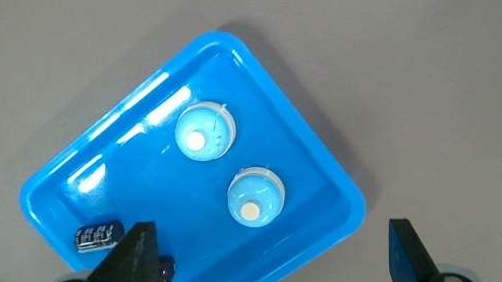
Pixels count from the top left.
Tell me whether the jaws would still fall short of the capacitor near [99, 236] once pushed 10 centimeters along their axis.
Yes.
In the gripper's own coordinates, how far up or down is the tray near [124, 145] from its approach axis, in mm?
It's 43 millimeters down.
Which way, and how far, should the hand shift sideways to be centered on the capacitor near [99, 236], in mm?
It's 211 millimeters left.
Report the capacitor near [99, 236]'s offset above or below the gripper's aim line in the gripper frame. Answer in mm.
You'd move 143 millimeters down.
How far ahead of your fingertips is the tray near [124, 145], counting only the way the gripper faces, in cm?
Roughly 28.5 centimeters.
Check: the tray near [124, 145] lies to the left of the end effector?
Yes.
